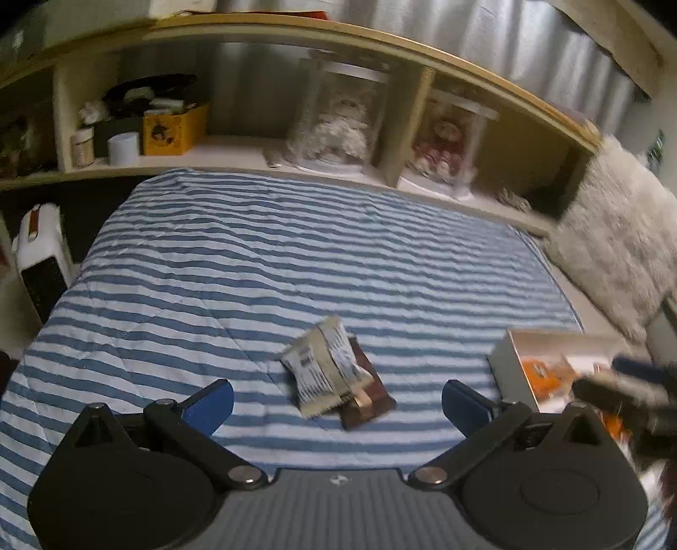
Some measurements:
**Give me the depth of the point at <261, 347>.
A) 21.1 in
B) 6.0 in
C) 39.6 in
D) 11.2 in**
D

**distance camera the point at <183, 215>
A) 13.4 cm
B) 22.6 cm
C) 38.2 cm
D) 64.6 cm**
C

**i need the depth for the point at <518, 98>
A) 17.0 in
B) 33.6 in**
A

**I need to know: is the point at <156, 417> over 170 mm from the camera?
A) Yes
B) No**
B

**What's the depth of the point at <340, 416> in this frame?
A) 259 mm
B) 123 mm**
A

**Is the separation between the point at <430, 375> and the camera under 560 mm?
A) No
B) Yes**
B

